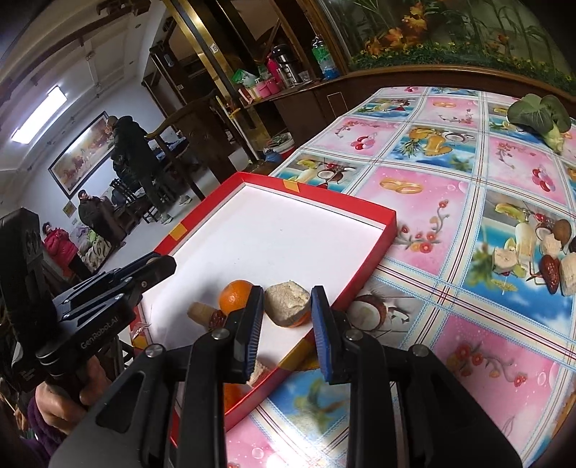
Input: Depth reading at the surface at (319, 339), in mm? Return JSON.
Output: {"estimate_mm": 85}
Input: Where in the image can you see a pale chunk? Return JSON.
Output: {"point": [287, 302]}
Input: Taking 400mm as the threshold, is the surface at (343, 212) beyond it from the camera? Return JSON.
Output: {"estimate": false}
